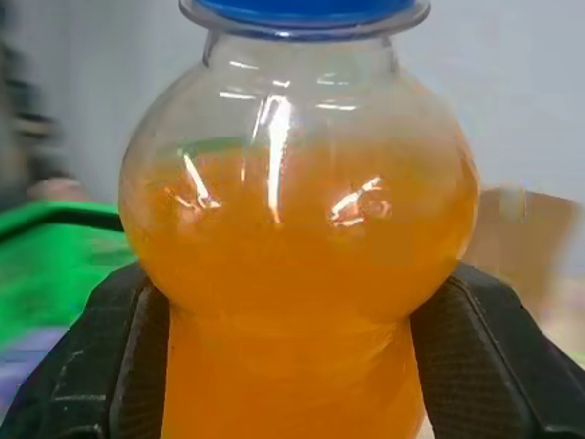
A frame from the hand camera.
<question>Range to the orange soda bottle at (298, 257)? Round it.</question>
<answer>7cm.</answer>
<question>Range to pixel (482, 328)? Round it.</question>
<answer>8cm.</answer>
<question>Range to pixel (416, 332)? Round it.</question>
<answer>9cm.</answer>
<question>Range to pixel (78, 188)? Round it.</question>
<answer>76cm.</answer>
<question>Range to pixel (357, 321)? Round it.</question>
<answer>7cm.</answer>
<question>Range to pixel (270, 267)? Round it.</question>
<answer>7cm.</answer>
